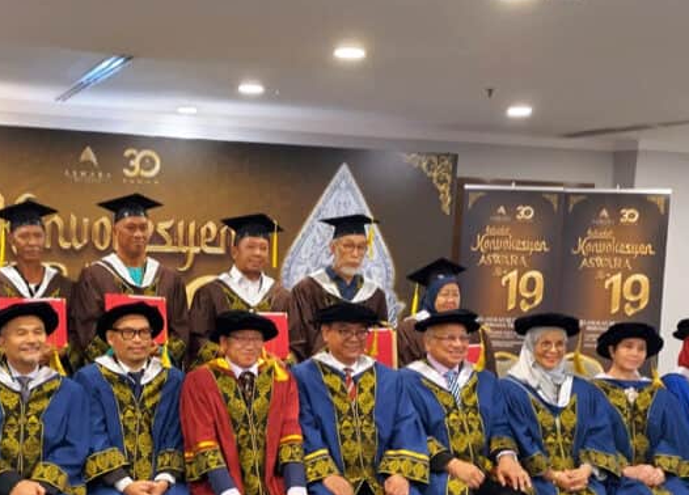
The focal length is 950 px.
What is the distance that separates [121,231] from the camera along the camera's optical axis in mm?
4404

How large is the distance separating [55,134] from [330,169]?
89.9 inches

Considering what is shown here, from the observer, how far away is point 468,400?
13.7 feet

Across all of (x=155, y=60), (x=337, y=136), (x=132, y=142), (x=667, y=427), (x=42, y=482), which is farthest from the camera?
(x=337, y=136)

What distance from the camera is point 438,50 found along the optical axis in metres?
5.62

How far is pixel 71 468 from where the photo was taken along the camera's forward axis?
133 inches

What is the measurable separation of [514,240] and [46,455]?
226 inches

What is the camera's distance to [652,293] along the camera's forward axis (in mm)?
8829

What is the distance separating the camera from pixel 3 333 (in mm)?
3409

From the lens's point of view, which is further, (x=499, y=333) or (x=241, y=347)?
(x=499, y=333)

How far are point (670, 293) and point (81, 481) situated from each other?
318 inches

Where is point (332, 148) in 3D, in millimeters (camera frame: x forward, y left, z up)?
(8095, 124, 809)

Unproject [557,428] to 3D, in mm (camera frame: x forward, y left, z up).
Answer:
(4196, -905, -787)

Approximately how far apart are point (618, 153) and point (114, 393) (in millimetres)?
7614

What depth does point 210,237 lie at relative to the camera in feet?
25.3

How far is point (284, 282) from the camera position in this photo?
803cm

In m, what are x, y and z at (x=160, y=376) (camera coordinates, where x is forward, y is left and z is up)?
(3.69, 0.73, -0.51)

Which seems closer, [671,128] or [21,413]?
[21,413]

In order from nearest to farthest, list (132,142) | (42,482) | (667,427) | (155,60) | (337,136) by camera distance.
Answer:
(42,482), (667,427), (155,60), (132,142), (337,136)

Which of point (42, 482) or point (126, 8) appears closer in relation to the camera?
point (42, 482)

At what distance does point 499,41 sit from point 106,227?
11.3ft

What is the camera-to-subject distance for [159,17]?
476cm

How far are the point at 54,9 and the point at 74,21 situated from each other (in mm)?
228
